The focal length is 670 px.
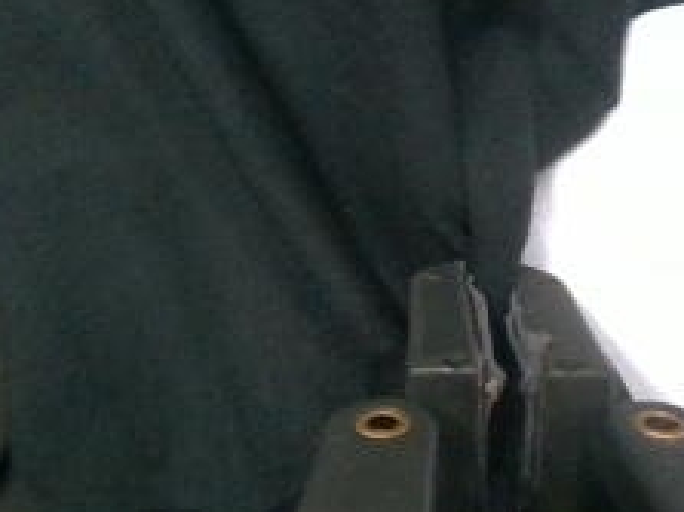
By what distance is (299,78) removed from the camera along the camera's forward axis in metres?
0.135

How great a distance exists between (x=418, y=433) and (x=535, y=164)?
6.4 cm

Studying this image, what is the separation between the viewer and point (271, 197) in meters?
0.130

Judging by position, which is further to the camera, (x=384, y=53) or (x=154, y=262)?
(x=154, y=262)

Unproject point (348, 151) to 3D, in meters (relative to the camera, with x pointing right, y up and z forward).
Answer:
(0.002, 0.020, 0.128)

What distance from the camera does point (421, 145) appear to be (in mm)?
117

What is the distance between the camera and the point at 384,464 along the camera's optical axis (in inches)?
2.56

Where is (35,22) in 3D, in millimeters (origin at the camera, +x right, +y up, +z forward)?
(-75, 58, 177)

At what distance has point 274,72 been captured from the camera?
139 millimetres

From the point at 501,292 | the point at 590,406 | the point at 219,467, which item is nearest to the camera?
the point at 590,406

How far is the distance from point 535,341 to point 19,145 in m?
0.141

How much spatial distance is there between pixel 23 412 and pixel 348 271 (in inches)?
2.94

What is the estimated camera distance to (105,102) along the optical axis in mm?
166

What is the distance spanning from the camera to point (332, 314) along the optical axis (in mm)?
119

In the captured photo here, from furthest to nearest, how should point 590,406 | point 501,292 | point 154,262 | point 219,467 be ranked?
point 154,262
point 219,467
point 501,292
point 590,406

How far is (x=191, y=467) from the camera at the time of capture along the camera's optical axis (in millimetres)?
124

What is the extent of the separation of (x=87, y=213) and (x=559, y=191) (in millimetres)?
104

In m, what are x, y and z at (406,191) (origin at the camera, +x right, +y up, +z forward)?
(0.012, 0.011, 0.119)

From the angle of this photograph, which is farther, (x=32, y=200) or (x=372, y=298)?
(x=32, y=200)

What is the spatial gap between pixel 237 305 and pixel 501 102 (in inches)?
2.46

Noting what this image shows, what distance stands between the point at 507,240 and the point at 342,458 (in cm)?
5.0

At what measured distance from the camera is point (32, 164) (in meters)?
0.167

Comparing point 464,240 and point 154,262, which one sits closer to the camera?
point 464,240
